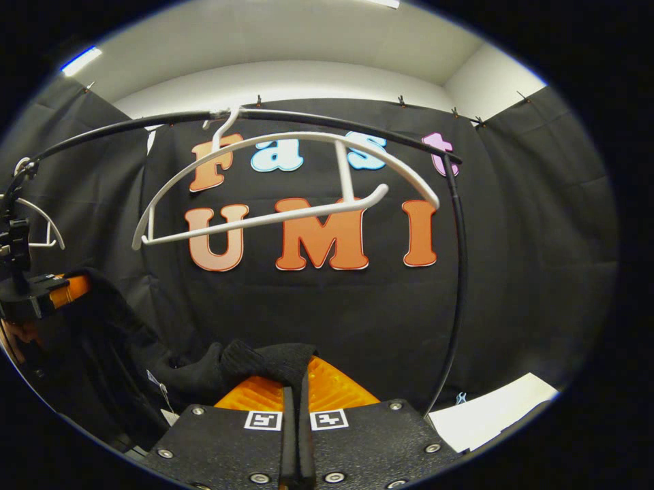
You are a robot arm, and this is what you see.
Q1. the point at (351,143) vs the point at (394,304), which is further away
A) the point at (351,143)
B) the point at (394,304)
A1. B)

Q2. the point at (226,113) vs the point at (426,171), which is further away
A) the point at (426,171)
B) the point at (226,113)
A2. A)

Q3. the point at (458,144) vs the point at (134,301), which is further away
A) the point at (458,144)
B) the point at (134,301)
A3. A)

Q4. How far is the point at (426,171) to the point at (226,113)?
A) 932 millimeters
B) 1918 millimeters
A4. A)

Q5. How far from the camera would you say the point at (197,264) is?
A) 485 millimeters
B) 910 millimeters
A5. B)

